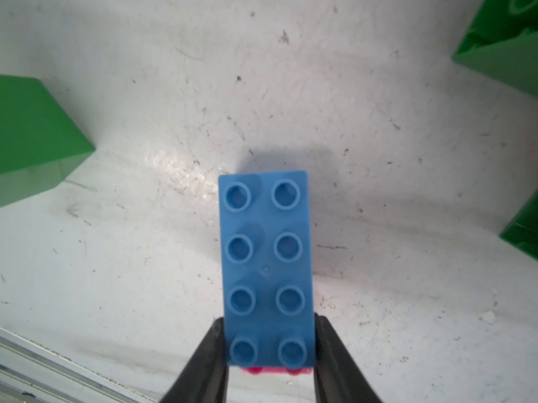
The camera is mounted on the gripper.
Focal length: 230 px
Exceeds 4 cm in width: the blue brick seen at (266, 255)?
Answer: No
